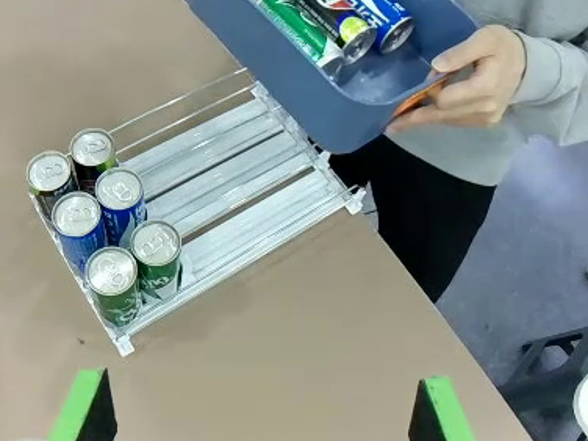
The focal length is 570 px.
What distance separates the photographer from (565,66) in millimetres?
520

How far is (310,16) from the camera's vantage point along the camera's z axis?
0.537 m

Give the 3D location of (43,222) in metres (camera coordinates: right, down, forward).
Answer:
(-0.326, 0.002, 0.684)

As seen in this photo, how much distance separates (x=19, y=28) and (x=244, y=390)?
2.208 feet

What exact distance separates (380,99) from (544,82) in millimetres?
171

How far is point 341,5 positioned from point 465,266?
1.447 m

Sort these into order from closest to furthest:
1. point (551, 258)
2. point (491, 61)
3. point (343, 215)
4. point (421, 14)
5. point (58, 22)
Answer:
1. point (491, 61)
2. point (421, 14)
3. point (343, 215)
4. point (58, 22)
5. point (551, 258)

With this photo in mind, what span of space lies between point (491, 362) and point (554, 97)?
1369 mm

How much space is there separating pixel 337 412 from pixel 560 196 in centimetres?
176.3

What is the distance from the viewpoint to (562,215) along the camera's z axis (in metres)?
2.026

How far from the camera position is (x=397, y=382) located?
685 millimetres

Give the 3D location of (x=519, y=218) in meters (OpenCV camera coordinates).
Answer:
(0.838, -0.011, 1.976)

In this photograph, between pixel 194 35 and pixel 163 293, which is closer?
pixel 163 293

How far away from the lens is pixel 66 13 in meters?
0.845

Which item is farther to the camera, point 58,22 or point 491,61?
point 58,22

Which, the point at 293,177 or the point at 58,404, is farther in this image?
the point at 293,177

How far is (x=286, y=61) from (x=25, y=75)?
1.634 ft

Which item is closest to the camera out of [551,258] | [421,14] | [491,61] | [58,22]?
[491,61]

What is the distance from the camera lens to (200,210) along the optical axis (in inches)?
28.83

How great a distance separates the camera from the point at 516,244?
192.4cm

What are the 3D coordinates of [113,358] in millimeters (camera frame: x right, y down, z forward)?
(-212, 164, 629)

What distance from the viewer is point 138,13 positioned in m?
0.873

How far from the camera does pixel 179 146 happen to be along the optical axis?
2.520 ft
